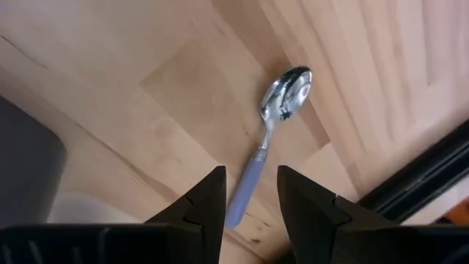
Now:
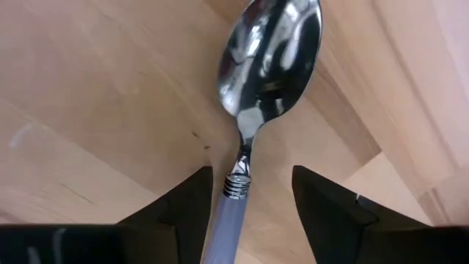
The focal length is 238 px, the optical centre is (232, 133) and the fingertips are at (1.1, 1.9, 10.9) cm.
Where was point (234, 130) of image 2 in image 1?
[263, 128]
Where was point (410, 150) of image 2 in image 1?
[343, 141]
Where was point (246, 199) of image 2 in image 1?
[263, 162]
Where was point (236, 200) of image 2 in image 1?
[258, 162]
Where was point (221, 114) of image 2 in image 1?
[260, 117]
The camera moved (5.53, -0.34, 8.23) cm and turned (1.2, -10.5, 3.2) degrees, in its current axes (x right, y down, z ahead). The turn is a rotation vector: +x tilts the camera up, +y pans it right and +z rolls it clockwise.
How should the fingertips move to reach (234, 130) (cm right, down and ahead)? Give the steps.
Same point in image 1: (263, 128)
Lens distortion: small
Corrected for the turn = (263, 128) rotated by (-1.2, 10.5, -3.2) degrees = (309, 130)
Parallax in x = 309 - 234 = 75 px
Pixels from centre = 309 - 232 = 77 px
Depth = (focal length × move right - pixels from centre × move ahead) / parallax = (238 × 5.53 - 77 × 8.23) / 75 = (1316.14 - 633.71) / 75 = 682.43 / 75 = 9.1 cm
Right of the camera = (x - centre x) × depth / focal length = (234 - 232) × 9.1 / 238 = 0.1 cm
Down from the camera = (y - centre y) × depth / focal length = (130 - 133) × 9.1 / 238 = -0.1 cm
Offset = (right, down, depth) - fingertips = (0.1, -0.1, 9.1) - (1.1, 1.9, 10.9) = (-1.0, -2.0, -1.8) cm
Between the fingers? no
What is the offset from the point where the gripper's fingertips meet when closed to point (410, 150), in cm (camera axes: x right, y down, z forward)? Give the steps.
Same point in image 1: (343, 141)
Lens distortion: small
Corrected for the turn = (343, 141) rotated by (-1.2, 10.5, -3.2) degrees = (402, 139)
Parallax in y = 139 - 150 = -11 px
Pixels from centre = 139 - 133 = 6 px
Depth = (focal length × move down - pixels from centre × move ahead) / parallax = (238 × (-0.34) - 6 × 8.23) / (-11) = (-80.92 - 49.38) / (-11) = -130.3 / (-11) = 11.8 cm
Right of the camera = (x - centre x) × depth / focal length = (410 - 232) × 11.8 / 238 = 8.8 cm
Down from the camera = (y - centre y) × depth / focal length = (150 - 133) × 11.8 / 238 = 0.8 cm
Offset = (right, down, depth) - fingertips = (8.8, 0.8, 11.8) - (1.1, 1.9, 10.9) = (7.7, -1.1, 0.9) cm
Between the fingers? no
